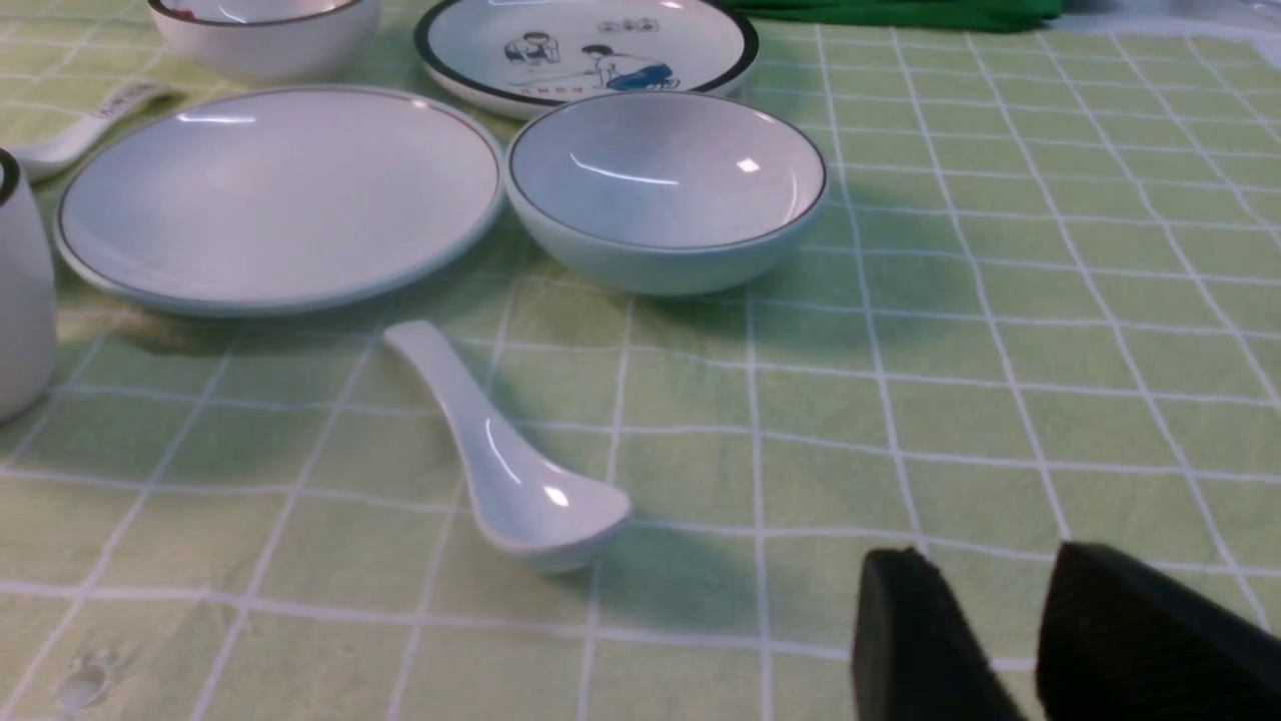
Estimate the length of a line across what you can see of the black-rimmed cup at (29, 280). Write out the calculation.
Real size ≈ 7.6 cm
Edges: (29, 186), (29, 407)
Apparent size = 407 − 186 = 221 px
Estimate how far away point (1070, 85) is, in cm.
54.5
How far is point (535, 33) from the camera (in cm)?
55.0
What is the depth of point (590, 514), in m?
0.258
